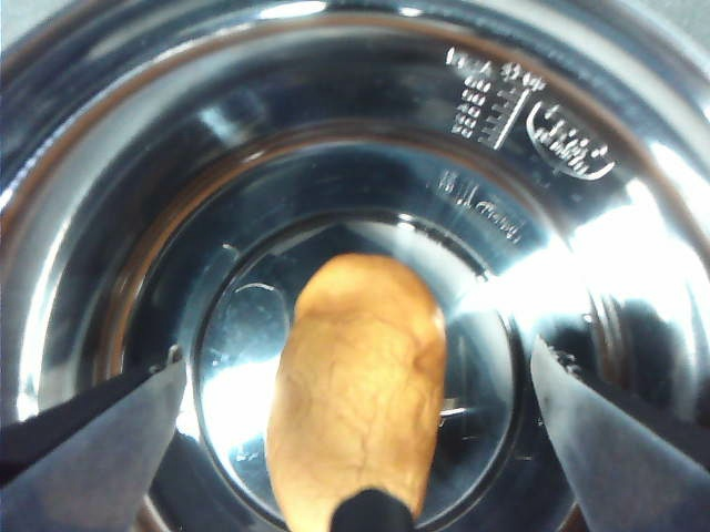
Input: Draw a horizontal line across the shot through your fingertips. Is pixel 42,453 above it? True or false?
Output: false
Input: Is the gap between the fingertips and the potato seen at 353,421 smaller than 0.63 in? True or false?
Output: false
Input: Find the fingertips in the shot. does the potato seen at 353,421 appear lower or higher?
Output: lower
